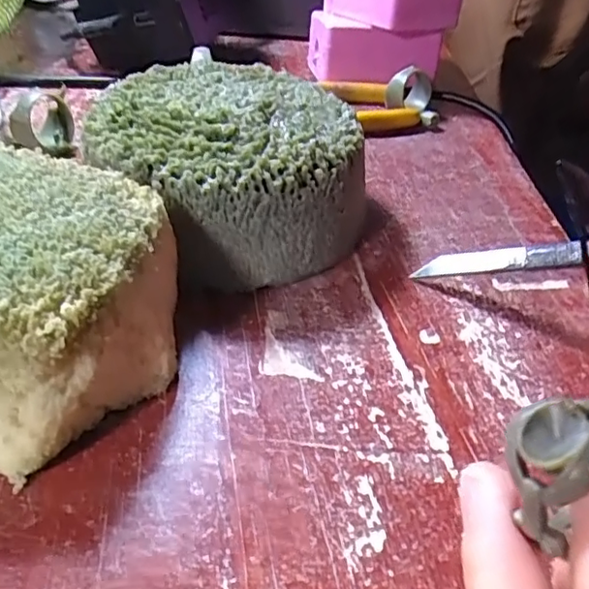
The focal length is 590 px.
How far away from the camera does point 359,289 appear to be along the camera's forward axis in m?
0.214

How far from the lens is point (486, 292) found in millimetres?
217

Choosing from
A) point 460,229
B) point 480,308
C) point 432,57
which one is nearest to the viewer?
point 480,308

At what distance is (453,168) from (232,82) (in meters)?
0.117

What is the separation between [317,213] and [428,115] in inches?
5.80

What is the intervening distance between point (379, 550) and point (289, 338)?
0.073 m

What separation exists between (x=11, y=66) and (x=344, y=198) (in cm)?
25.9

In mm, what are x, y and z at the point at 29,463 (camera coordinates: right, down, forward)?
(-65, 41, 145)

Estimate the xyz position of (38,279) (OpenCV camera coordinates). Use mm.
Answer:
(-62, -4, 145)

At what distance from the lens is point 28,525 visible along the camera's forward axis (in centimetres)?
14.0

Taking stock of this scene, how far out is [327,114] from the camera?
0.735 feet

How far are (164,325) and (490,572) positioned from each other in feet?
0.364

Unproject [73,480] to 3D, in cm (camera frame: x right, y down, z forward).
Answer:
(-5.6, 4.7, 15.0)

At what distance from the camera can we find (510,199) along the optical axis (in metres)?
0.269

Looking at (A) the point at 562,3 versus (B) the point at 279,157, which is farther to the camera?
(A) the point at 562,3

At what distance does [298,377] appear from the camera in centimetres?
18.1

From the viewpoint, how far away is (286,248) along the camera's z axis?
0.204 m

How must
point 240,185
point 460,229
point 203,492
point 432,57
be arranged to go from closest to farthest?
point 203,492 → point 240,185 → point 460,229 → point 432,57

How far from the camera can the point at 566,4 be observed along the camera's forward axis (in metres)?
0.519

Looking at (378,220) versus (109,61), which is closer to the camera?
(378,220)

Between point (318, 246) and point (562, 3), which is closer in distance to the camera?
point (318, 246)

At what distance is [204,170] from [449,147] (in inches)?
6.45

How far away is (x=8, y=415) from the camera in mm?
142
